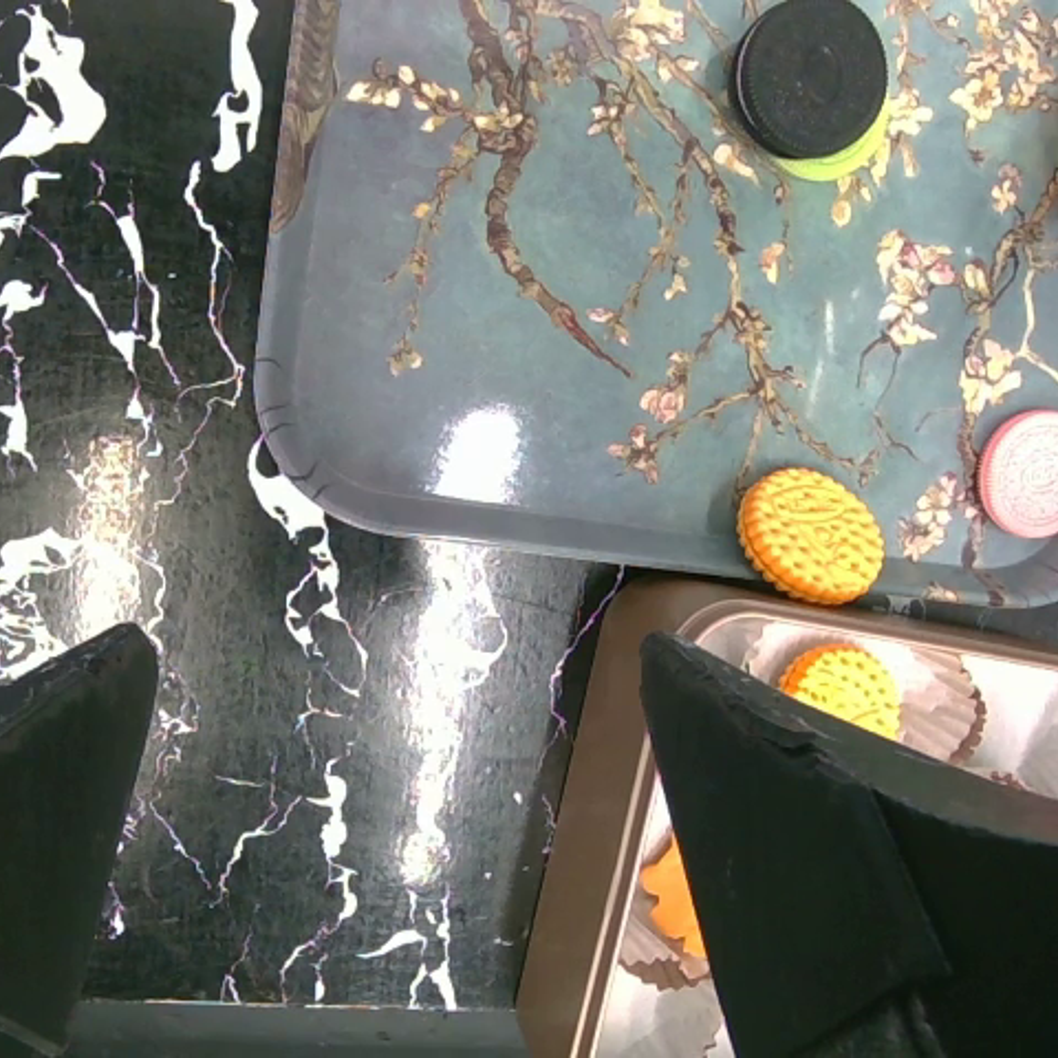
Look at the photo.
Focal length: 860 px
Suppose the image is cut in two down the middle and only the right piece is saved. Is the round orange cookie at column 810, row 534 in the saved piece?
yes
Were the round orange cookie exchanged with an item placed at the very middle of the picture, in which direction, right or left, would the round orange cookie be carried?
left
